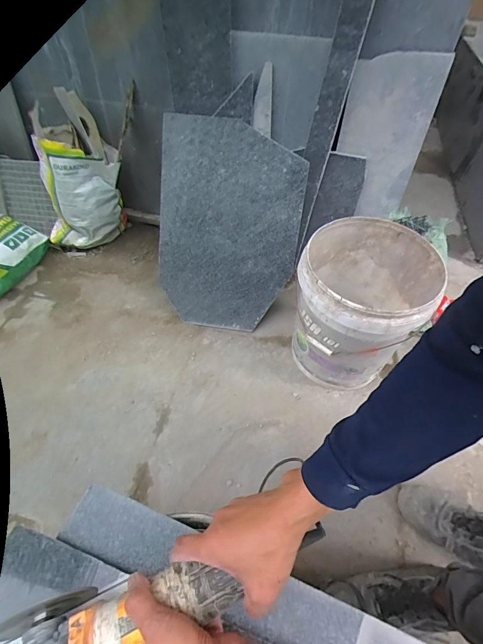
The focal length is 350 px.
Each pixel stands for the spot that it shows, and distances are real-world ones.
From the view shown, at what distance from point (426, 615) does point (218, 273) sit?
894mm

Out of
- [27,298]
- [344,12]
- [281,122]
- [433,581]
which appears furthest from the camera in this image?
[27,298]

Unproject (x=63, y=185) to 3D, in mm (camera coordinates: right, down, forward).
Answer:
(-586, -450, 1150)

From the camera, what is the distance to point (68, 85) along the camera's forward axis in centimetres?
111.8

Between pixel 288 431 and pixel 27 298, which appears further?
pixel 27 298

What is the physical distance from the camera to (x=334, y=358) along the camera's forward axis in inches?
34.61

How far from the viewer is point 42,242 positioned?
1.28 meters

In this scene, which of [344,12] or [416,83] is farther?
[416,83]

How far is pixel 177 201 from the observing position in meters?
1.02

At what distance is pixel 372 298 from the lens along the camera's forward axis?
3.405 ft

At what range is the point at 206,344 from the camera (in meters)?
1.09

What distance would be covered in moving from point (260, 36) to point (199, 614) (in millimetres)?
1208

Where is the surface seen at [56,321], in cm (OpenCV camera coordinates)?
(-60.9, -0.1, 115.1)

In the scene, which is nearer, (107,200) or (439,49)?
(439,49)

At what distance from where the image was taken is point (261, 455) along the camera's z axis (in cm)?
86.3

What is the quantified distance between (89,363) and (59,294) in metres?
0.34

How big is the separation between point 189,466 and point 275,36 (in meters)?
1.13

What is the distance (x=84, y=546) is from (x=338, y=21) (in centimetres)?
117.2

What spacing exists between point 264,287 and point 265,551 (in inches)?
31.70

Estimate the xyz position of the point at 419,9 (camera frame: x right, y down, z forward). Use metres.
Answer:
(0.420, -0.739, 0.824)

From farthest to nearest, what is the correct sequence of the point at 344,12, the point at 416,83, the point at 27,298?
the point at 27,298 > the point at 416,83 > the point at 344,12

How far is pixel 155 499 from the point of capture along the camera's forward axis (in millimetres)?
790

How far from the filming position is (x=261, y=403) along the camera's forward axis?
3.197 feet
